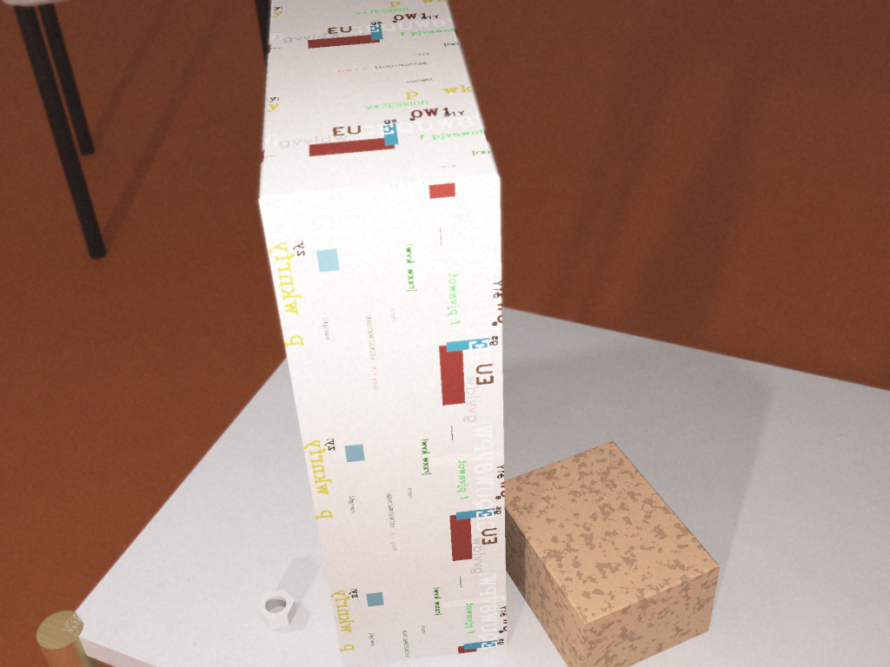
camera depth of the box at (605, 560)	385 mm.
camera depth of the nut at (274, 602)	422 mm.
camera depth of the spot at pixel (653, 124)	2038 mm.
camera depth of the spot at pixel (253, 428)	507 mm.
